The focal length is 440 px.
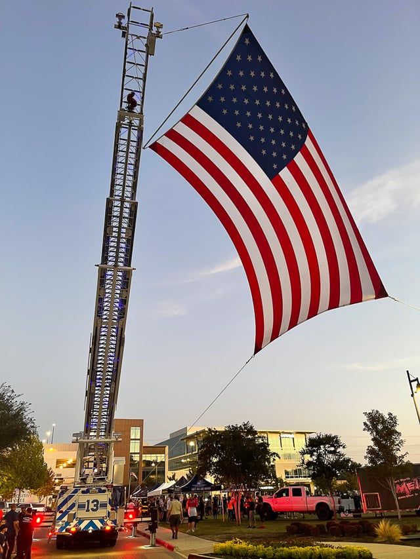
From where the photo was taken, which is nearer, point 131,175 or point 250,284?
point 250,284

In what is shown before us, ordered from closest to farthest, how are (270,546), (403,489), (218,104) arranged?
(218,104)
(270,546)
(403,489)

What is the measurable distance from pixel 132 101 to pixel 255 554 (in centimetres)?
1454

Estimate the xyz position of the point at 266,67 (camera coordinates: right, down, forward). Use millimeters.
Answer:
(1163, -4355, 9070)

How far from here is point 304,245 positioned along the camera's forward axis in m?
9.27

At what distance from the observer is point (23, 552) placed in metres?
12.0

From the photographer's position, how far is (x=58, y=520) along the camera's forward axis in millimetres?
15391

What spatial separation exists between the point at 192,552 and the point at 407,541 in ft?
22.0

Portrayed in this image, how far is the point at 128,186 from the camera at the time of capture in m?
16.5

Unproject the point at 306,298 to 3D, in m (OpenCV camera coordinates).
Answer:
(2.00, 0.40, 9.23)

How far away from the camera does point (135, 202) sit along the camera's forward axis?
1655 cm

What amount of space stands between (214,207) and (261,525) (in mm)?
19234

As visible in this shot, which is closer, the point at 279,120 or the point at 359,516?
the point at 279,120

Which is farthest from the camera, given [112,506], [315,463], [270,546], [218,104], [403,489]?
[315,463]

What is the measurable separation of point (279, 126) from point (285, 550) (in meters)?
9.64

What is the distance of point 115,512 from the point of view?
53.5 feet

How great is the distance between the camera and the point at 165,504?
125ft

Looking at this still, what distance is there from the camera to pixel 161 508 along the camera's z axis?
35594mm

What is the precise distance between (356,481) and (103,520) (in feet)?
219

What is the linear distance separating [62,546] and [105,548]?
160 cm

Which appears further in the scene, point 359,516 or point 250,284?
point 359,516

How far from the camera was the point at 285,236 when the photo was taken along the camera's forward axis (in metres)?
9.23

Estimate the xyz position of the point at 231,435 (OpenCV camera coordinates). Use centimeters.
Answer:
(147, 1043, 2958)
